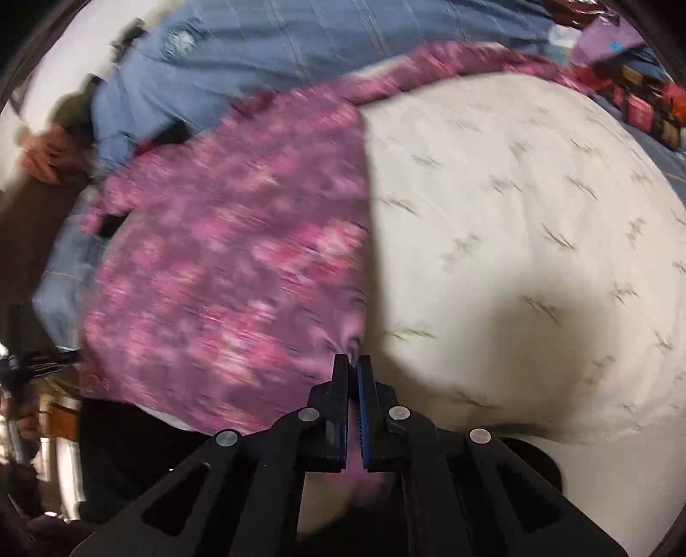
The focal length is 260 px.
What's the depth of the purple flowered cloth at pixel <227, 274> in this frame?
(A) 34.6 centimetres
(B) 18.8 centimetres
(B)

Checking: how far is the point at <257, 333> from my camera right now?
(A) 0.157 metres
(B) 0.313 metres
(A)

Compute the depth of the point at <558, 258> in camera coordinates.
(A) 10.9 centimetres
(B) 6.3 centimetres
(A)

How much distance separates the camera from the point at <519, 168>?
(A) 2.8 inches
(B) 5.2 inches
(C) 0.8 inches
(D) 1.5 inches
(B)

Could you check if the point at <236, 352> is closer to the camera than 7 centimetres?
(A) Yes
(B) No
(B)

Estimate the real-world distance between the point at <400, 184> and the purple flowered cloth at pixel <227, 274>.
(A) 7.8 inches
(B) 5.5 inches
(B)

